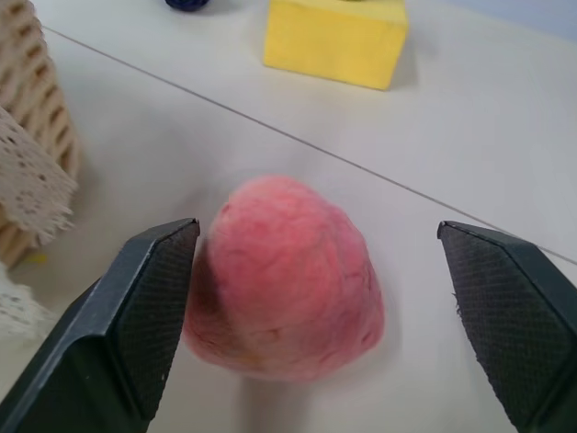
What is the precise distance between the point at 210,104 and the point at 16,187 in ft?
0.442

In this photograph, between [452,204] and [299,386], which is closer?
[299,386]

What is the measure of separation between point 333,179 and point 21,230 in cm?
14.1

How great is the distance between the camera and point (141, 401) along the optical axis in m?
0.064

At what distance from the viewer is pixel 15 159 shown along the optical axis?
0.109 meters

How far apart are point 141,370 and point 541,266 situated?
0.250 feet

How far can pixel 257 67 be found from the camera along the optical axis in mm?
267

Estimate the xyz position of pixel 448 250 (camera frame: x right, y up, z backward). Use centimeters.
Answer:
(4.4, -0.9, -9.9)

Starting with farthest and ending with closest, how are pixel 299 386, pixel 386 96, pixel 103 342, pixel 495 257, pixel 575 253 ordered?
pixel 386 96 → pixel 575 253 → pixel 299 386 → pixel 495 257 → pixel 103 342

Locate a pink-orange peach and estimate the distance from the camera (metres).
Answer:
(288, 290), 0.086 metres

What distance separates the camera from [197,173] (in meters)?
0.182

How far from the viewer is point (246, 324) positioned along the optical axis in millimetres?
88

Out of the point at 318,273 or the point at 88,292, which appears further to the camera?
the point at 318,273

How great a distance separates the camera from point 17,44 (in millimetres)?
117

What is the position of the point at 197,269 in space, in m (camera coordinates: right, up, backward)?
(-0.024, -0.014, -0.096)

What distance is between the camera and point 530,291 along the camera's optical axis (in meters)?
0.065

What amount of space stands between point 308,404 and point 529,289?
0.079 m

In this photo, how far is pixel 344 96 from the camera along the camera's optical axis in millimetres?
259
